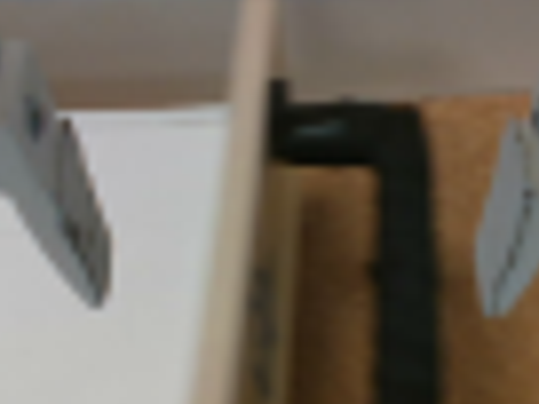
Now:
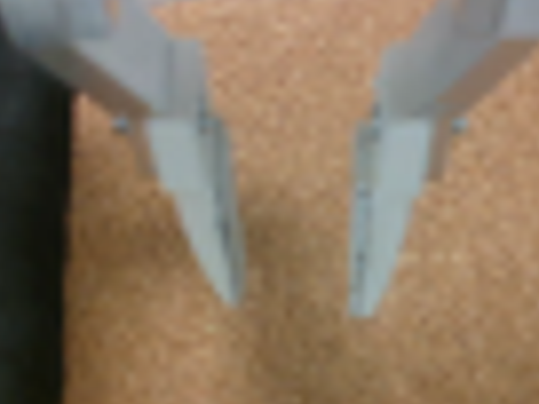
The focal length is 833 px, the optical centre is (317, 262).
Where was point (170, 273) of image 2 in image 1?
hidden
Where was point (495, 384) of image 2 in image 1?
out of view
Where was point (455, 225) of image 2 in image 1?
out of view
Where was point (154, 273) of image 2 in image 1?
hidden
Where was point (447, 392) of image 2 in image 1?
out of view
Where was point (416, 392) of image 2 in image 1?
out of view
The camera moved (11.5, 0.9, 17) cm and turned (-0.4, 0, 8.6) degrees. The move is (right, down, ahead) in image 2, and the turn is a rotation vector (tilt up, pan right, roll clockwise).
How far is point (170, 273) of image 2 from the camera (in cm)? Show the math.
In image 1: hidden, so can't triangulate
Estimated depth ≈ 36.7 cm
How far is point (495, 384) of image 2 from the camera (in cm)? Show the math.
In image 1: out of view, so can't triangulate
Estimated depth ≈ 32.1 cm
